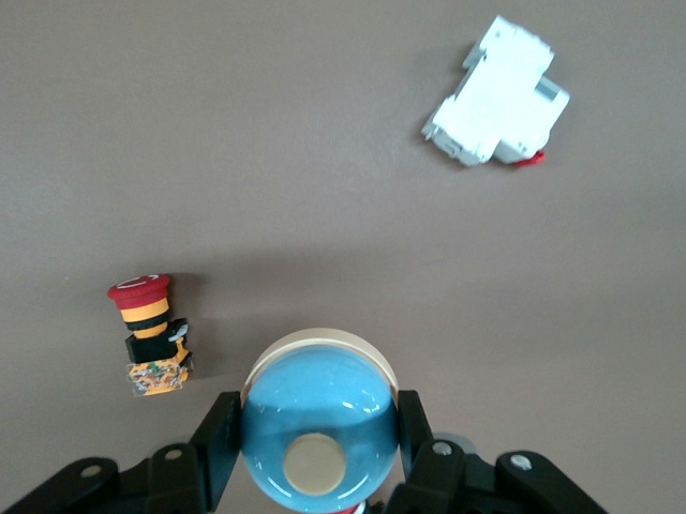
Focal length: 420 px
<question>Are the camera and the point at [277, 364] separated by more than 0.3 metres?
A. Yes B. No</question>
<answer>B. No</answer>
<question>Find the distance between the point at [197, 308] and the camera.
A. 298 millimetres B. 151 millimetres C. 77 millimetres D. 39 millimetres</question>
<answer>A. 298 millimetres</answer>
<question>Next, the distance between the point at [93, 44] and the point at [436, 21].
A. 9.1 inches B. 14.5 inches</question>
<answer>A. 9.1 inches</answer>
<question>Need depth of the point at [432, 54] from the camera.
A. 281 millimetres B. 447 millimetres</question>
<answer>A. 281 millimetres</answer>
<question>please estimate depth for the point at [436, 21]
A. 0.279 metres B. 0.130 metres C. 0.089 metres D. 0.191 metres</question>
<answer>A. 0.279 metres</answer>
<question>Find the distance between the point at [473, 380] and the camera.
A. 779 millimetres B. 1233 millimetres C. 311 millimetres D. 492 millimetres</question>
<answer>C. 311 millimetres</answer>
